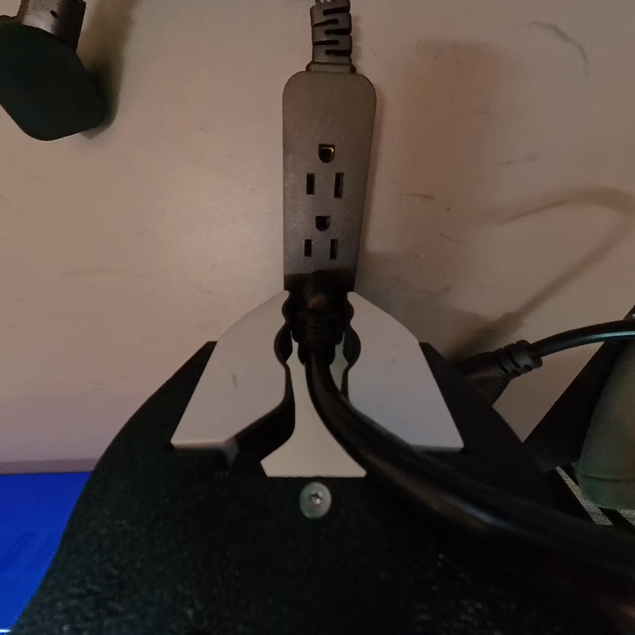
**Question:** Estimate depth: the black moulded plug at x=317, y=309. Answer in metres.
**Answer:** Roughly 0.12 m.

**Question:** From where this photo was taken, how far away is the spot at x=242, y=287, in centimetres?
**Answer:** Close to 17 cm.

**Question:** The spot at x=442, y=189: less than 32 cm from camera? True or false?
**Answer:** true

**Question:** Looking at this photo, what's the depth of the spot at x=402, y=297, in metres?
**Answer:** Its depth is about 0.17 m.

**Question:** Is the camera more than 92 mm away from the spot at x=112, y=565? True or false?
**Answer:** false

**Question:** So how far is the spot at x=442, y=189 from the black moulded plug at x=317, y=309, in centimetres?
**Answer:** Roughly 10 cm.

